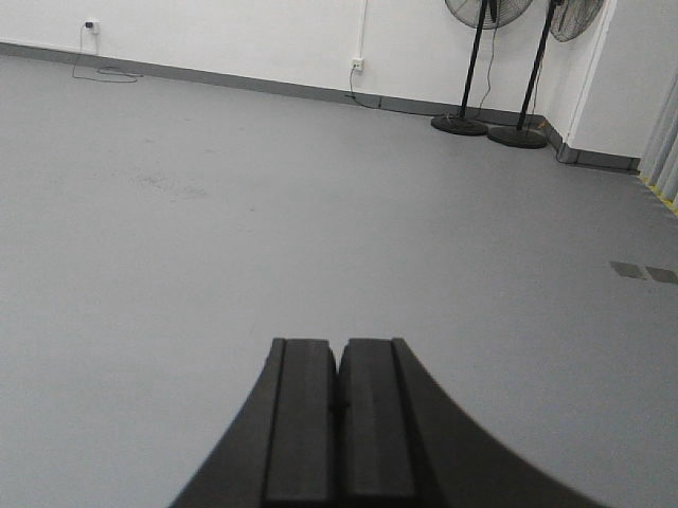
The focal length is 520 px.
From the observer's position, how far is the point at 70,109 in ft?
10.331

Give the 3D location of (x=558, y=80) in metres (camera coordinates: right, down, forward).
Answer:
(1.471, -1.023, 3.482)

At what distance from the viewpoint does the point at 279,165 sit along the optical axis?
265.7 centimetres

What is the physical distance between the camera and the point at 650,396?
1.402 metres

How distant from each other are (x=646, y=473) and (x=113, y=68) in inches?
166.24

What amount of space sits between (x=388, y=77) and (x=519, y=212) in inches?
69.72

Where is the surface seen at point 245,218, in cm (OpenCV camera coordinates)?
(-36.4, -6.9, 210.4)

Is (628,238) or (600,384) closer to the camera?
(600,384)

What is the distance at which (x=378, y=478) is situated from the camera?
10.0cm

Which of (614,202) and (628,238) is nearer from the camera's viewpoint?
(628,238)

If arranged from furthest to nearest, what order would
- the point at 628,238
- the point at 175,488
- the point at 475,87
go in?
the point at 475,87 → the point at 628,238 → the point at 175,488

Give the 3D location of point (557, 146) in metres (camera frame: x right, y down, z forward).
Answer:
(1.389, -0.559, 3.299)

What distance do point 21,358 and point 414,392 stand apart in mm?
1459

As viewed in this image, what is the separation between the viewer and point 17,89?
3.404m

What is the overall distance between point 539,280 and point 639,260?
1.735ft

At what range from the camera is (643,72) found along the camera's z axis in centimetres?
281.1

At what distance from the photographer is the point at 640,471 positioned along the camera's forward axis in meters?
1.176

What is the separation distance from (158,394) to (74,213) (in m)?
1.056

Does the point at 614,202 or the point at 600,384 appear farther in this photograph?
the point at 614,202

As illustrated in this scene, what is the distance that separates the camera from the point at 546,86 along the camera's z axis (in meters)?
3.590

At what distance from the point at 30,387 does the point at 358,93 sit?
3113mm

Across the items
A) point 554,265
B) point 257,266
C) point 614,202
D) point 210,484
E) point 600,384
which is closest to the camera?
point 210,484

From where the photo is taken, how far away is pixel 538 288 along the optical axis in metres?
1.841
